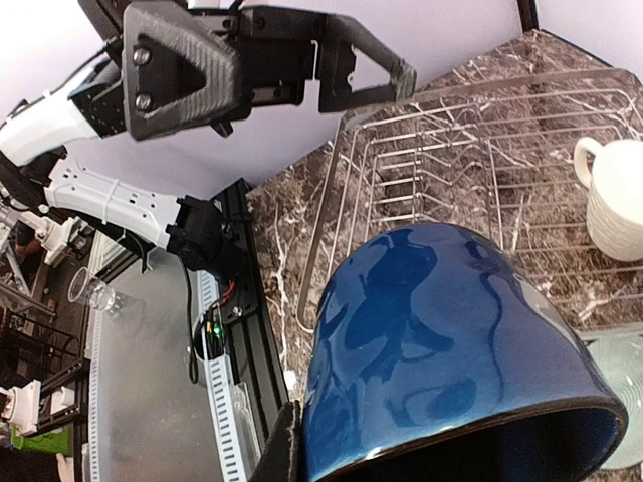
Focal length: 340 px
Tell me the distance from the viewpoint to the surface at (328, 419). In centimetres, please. 6.5 centimetres
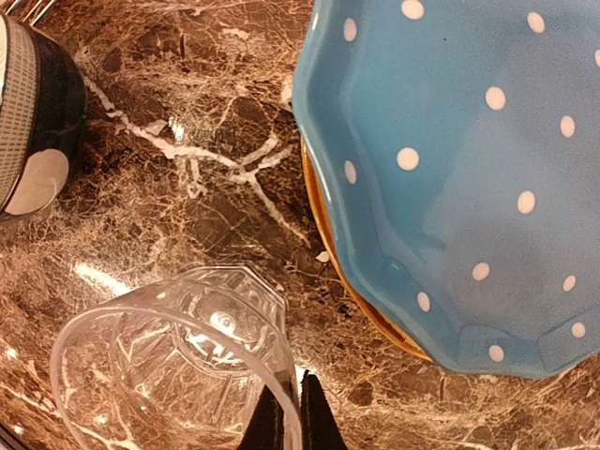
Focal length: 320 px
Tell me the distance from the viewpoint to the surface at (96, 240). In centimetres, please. 17.0 centimetres
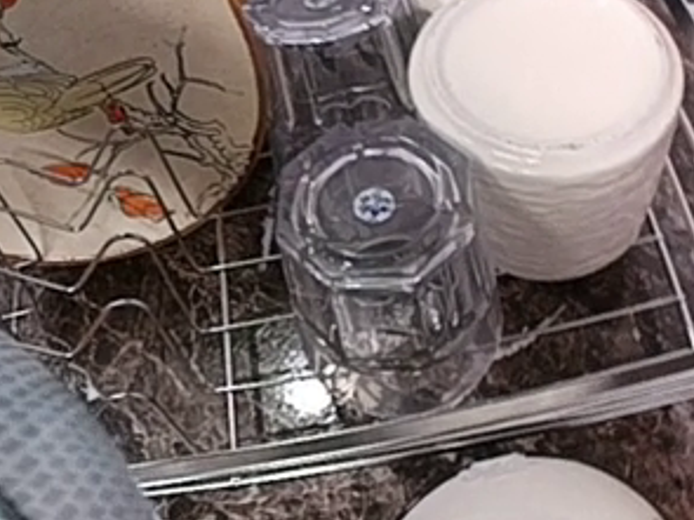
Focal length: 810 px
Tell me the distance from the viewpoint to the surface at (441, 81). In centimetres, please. 28.3 centimetres
